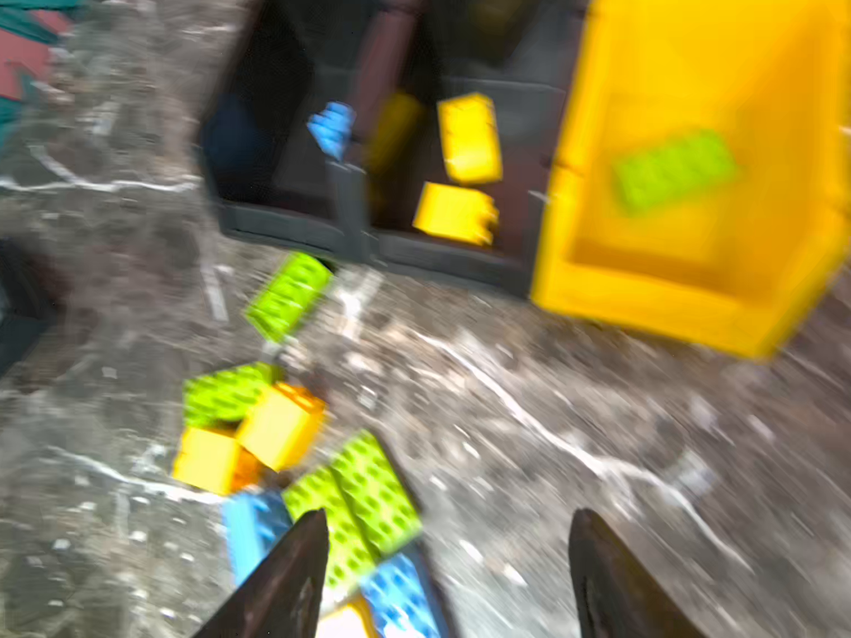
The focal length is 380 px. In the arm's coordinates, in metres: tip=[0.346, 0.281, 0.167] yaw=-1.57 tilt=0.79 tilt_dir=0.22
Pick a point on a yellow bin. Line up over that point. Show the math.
Yellow bin: at (731, 53)
Spot straight below the gripper: (494, 474)
Offset right in the image: about 0.158 m
Offset up in the image: about 0.231 m
Image right, in the arm's axes = (cos(yaw), sin(yaw)) = (cos(-1.57), sin(-1.57)) = (0.001, -1.000)
Image up, in the arm's axes = (-sin(yaw), cos(yaw)) = (1.000, 0.001)
Move = offset right * image right + offset up * image up = 0.158 * (0.001, -1.000) + 0.231 * (1.000, 0.001) = (0.231, -0.158) m
New position = tip + move = (0.346, 0.281) + (0.231, -0.158) = (0.577, 0.123) m
Length of the move = sqrt(0.231^2 + (-0.158)^2) = 0.280 m
Lined up before the move (within 0.02 m)? 0.280 >= 0.02, so no
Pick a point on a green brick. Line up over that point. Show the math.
Green brick: at (373, 490)
Spot straight below the gripper: (494, 474)
Offset right in the image: about -0.076 m
Offset up in the image: about -0.009 m
Image right, in the arm's axes = (cos(yaw), sin(yaw)) = (cos(-1.57), sin(-1.57)) = (0.001, -1.000)
Image up, in the arm's axes = (-sin(yaw), cos(yaw)) = (1.000, 0.001)
Move = offset right * image right + offset up * image up = -0.076 * (0.001, -1.000) + (-0.009) * (1.000, 0.001) = (-0.009, 0.076) m
New position = tip + move = (0.346, 0.281) + (-0.009, 0.076) = (0.337, 0.357) m
Length of the move = sqrt((-0.009)^2 + 0.076^2) = 0.077 m
Lined up before the move (within 0.02 m)? 0.077 >= 0.02, so no
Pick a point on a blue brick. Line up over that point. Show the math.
Blue brick: at (258, 520)
Spot straight below the gripper: (494, 474)
Offset right in the image: about -0.144 m
Offset up in the image: about -0.024 m
Image right, in the arm's axes = (cos(yaw), sin(yaw)) = (cos(-1.57), sin(-1.57)) = (0.001, -1.000)
Image up, in the arm's axes = (-sin(yaw), cos(yaw)) = (1.000, 0.001)
Move = offset right * image right + offset up * image up = -0.144 * (0.001, -1.000) + (-0.024) * (1.000, 0.001) = (-0.024, 0.144) m
New position = tip + move = (0.346, 0.281) + (-0.024, 0.144) = (0.322, 0.425) m
Length of the move = sqrt((-0.024)^2 + 0.144^2) = 0.146 m
Lined up before the move (within 0.02 m)? 0.146 >= 0.02, so no
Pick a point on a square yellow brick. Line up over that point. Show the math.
Square yellow brick: at (470, 153)
Spot straight below the gripper: (494, 474)
Offset right in the image: about -0.005 m
Offset up in the image: about 0.203 m
Image right, in the arm's axes = (cos(yaw), sin(yaw)) = (cos(-1.57), sin(-1.57)) = (0.001, -1.000)
Image up, in the arm's axes = (-sin(yaw), cos(yaw)) = (1.000, 0.001)
Move = offset right * image right + offset up * image up = -0.005 * (0.001, -1.000) + 0.203 * (1.000, 0.001) = (0.203, 0.005) m
New position = tip + move = (0.346, 0.281) + (0.203, 0.005) = (0.549, 0.286) m
Length of the move = sqrt(0.203^2 + 0.005^2) = 0.203 m
Lined up before the move (within 0.02 m)? 0.203 >= 0.02, so no
